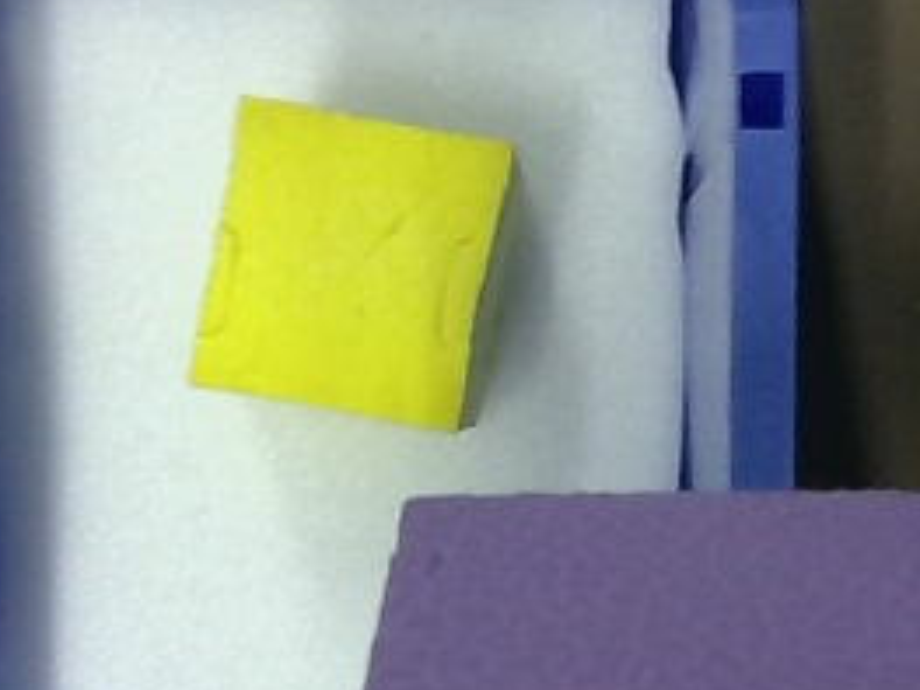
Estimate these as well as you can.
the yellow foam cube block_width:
0.06 meters.
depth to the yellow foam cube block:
0.34 meters.
